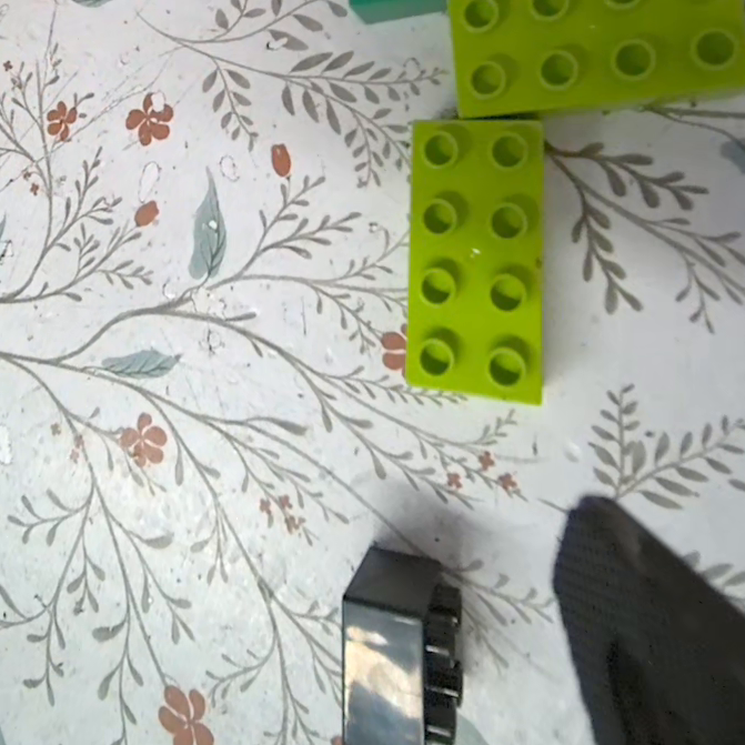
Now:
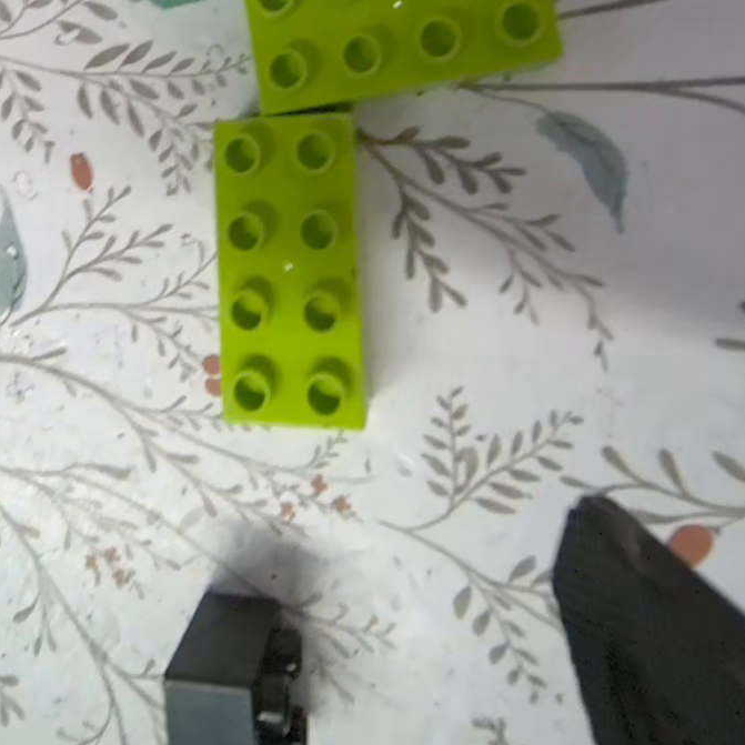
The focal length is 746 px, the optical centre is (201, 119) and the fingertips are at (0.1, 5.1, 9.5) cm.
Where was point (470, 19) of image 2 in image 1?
[665, 44]
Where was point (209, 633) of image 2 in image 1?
[373, 584]
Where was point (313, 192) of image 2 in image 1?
[505, 187]
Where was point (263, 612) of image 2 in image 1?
[426, 571]
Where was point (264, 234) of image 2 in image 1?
[456, 220]
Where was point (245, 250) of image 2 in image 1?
[438, 233]
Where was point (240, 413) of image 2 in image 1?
[423, 378]
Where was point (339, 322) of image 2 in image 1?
[523, 304]
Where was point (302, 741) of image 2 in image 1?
[458, 695]
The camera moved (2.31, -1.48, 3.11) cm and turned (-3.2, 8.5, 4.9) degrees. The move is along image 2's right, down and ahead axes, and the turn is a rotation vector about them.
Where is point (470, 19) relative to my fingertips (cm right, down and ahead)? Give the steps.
Match in image 1: (665, 44)
Lens distortion: small
Without the rotation = (665, 44) rotated by (3.2, -8.5, -4.9) degrees = (518, -24)
Parallax in x = 518 - 470 = 48 px
Pixels from centre = 518 - 201 = 317 px
Depth = (focal length * move right - pixels from centre * move ahead) / parallax = (746 * 2.31 - 317 * 3.11) / 48 = (1723.26 - 985.87) / 48 = 737.39 / 48 = 15.4 cm
Right of the camera ≈ 5.5 cm
Down from the camera ≈ -1.9 cm
From the fingertips = (right, down, depth) - fingertips = (5.5, -1.9, 15.4) - (0.1, 5.1, 9.5) = (5.4, -7.0, 5.9) cm
If I closed now, would that point be between the fingertips? no
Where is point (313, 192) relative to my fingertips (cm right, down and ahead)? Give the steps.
Match in image 1: (505, 187)
Lens distortion: small
Without the rotation = (505, 187) rotated by (3.2, -8.5, -4.9) degrees = (385, 123)
Parallax in x = 385 - 313 = 72 px
Pixels from centre = 385 - 201 = 184 px
Depth = (focal length * move right - pixels from centre * move ahead) / parallax = (746 * 2.31 - 184 * 3.11) / 72 = (1723.26 - 572.24) / 72 = 1151.02 / 72 = 16.0 cm
Right of the camera = (x - centre x) * depth / focal length = (313 - 201) * 16.0 / 746 = 2.4 cm
Down from the camera = (y - centre y) * depth / focal length = (192 - 119) * 16.0 / 746 = 1.6 cm
From the fingertips = (right, down, depth) - fingertips = (2.4, 1.6, 16.0) - (0.1, 5.1, 9.5) = (2.3, -3.5, 6.5) cm
If I closed now, would that point be between the fingertips? no
